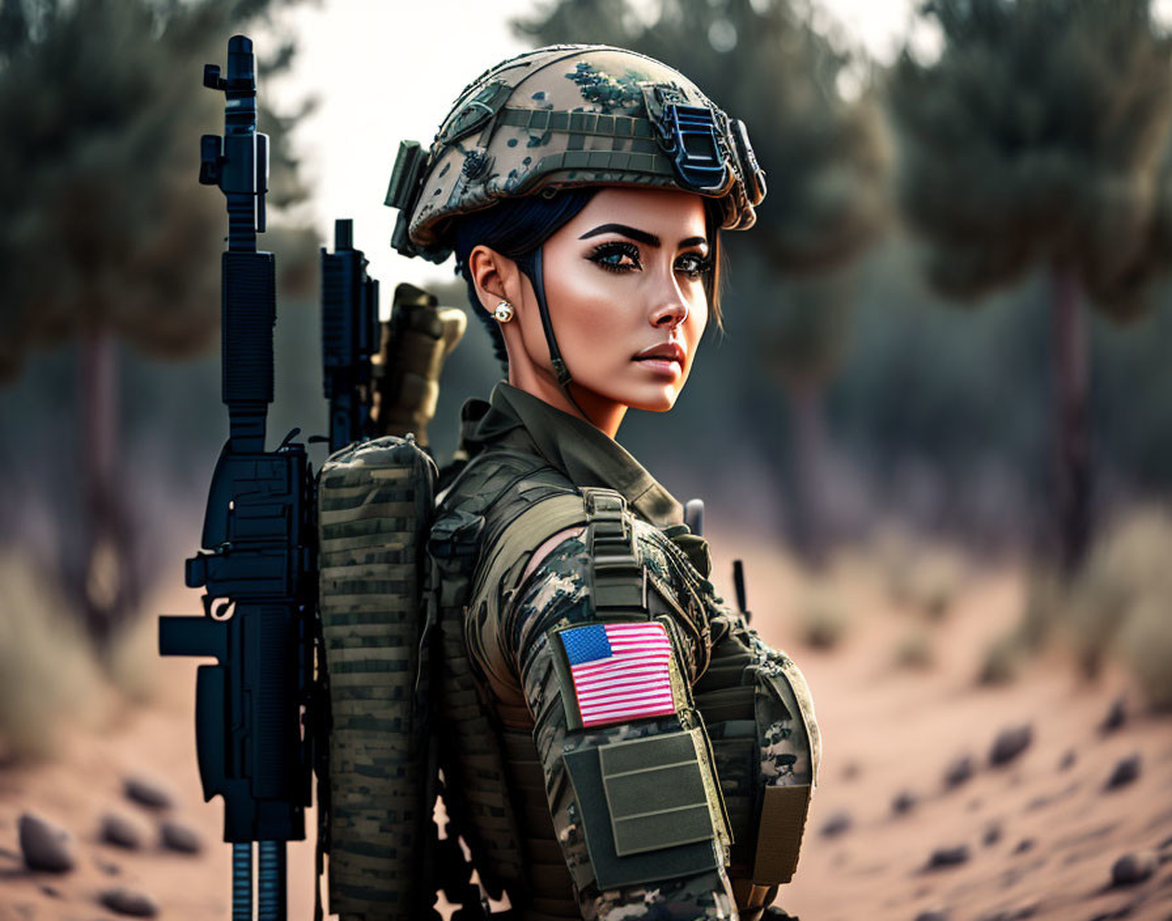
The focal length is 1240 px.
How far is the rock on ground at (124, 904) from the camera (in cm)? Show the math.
Edges: (97, 895), (158, 911)
Physical span ≈ 35.6 cm
Span in the image = sqrt((158 - 97)^2 + (911 - 895)^2) = 63 px
Distance = focal length * physical span / span in the image = 1240 * 35.6 / 63 = 700.7 cm
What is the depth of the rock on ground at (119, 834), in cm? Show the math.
Edges: (98, 826), (146, 841)
Physical span ≈ 31.9 cm
Span in the image = sqrt((146 - 98)^2 + (841 - 826)^2) = 50 px
Distance = focal length * physical span / span in the image = 1240 * 31.9 / 50 = 791.1 cm
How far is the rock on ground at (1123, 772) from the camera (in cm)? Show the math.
Edges: (1104, 784), (1142, 762)
Physical span ≈ 28.1 cm
Span in the image = sqrt((1142 - 1104)^2 + (784 - 762)^2) = 44 px
Distance = focal length * physical span / span in the image = 1240 * 28.1 / 44 = 791.9 cm
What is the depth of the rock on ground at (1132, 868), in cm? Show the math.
Edges: (1110, 869), (1156, 869)
Physical span ≈ 23.8 cm
Span in the image = 1156 - 1110 = 46 px
Distance = focal length * physical span / span in the image = 1240 * 23.8 / 46 = 641.6 cm
